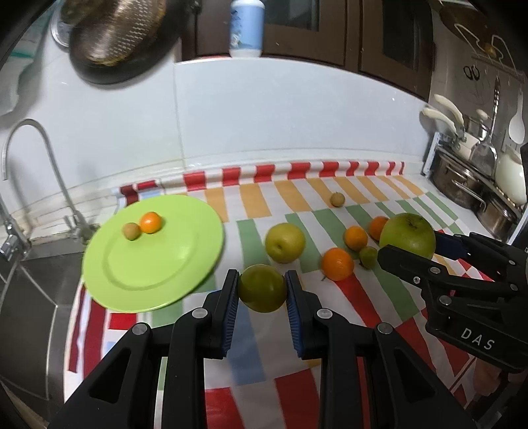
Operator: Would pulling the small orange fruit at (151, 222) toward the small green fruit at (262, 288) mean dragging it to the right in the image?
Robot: yes
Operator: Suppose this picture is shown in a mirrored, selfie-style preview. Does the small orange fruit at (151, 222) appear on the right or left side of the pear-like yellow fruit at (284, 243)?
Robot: right
